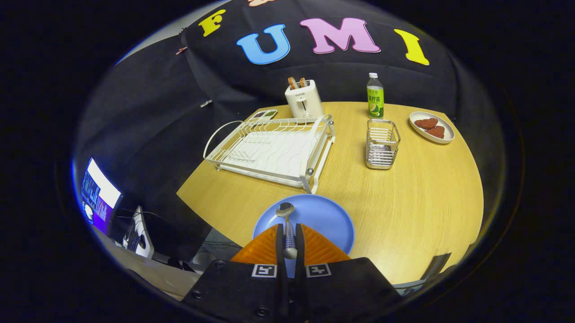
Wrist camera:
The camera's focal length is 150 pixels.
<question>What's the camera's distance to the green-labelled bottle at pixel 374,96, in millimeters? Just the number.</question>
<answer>391</answer>
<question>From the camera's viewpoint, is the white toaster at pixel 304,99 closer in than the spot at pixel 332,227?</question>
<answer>nope</answer>
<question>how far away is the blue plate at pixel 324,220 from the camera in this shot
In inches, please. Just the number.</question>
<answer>10.2</answer>
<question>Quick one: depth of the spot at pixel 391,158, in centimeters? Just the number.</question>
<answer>28.5</answer>
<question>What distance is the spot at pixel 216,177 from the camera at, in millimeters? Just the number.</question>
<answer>491</answer>
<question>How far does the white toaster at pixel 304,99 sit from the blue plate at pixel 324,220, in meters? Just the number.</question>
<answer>0.446</answer>
